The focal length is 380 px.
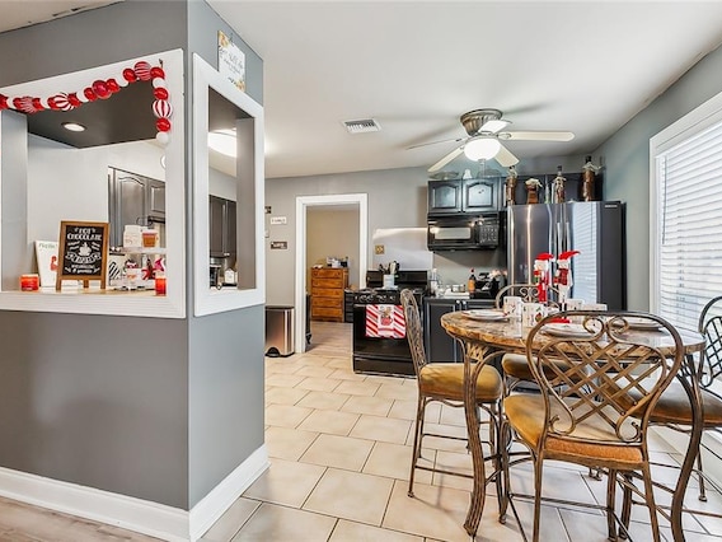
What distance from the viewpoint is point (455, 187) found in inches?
175

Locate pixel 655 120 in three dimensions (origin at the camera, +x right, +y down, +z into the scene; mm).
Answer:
(2209, -1134, 2968)

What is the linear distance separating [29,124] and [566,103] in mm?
3642

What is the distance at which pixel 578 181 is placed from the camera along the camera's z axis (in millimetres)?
4088

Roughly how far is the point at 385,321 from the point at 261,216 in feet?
7.81

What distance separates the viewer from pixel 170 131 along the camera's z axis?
167 centimetres

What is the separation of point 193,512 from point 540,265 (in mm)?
2179

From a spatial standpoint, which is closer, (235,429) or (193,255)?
(193,255)

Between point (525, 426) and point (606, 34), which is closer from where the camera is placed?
point (525, 426)

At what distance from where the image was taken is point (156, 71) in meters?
1.64

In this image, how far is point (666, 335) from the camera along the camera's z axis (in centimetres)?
177

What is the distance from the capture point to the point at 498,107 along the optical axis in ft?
9.98

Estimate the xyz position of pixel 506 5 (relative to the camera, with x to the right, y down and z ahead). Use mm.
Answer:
(702, -1285, 1876)

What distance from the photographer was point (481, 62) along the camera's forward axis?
2.38m

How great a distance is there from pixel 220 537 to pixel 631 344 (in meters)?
1.87

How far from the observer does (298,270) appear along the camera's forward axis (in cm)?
526

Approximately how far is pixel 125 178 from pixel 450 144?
315cm

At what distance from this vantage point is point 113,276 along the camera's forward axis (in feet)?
7.96

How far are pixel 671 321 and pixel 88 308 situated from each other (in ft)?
12.1

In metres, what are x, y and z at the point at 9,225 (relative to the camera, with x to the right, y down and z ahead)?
(-1.91, -0.25, 1.97)

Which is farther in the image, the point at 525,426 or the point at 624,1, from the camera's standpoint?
the point at 624,1
